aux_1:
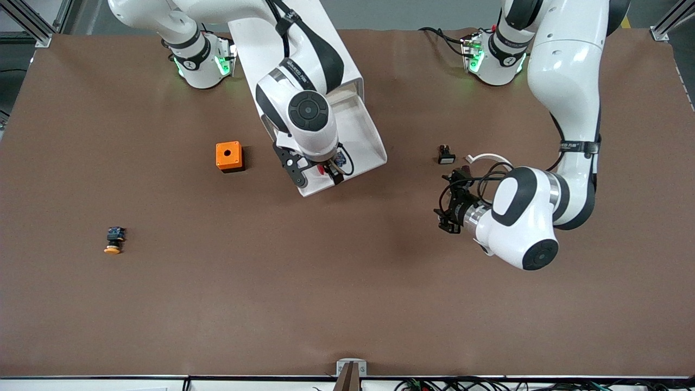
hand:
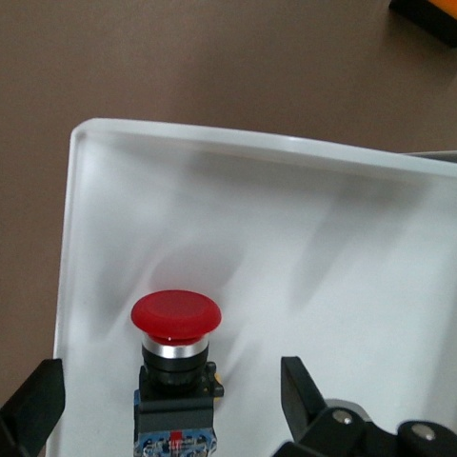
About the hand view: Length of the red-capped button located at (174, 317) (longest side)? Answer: about 40 mm
